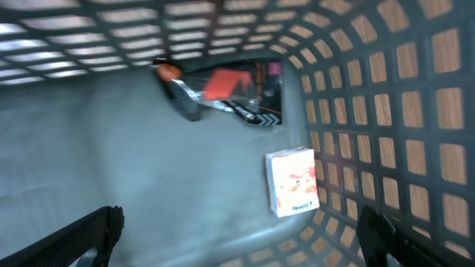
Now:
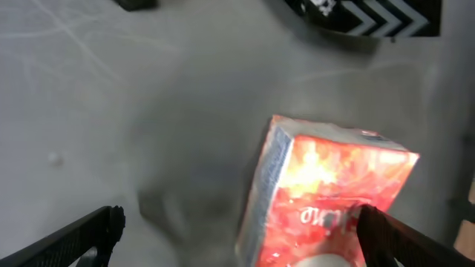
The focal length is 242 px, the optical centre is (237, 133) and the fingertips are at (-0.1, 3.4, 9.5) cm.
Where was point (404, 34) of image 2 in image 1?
[274, 123]
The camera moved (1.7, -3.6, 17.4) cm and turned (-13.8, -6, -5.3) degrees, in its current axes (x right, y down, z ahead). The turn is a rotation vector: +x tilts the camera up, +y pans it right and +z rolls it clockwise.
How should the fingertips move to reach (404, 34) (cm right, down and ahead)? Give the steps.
Match in image 1: (274, 123)
Lens distortion: small
With the camera's turn undone = (274, 123) rotated by (13.8, 6, 5.3) degrees = (306, 67)
Parallax in x = 306 - 404 = -98 px
Pixels from centre = 306 - 237 = 69 px
Depth = (focal length · move right - pixels from centre · move ahead) / parallax = (242 · 1.7 - 69 · 17.4) / (-98) = (411.4 - 1200.6) / (-98) = -789.2 / (-98) = 8.1 cm
Right of the camera = (x - centre x) · depth / focal length = (404 - 237) · 8.1 / 242 = 5.6 cm
Down from the camera = (y - centre y) · depth / focal length = (34 - 133) · 8.1 / 242 = -3.3 cm
Offset = (right, down, depth) - fingertips = (5.6, -3.3, 8.1) - (-0.1, 3.4, 9.5) = (5.7, -6.7, -1.4) cm
Is that point where the fingertips would close? no
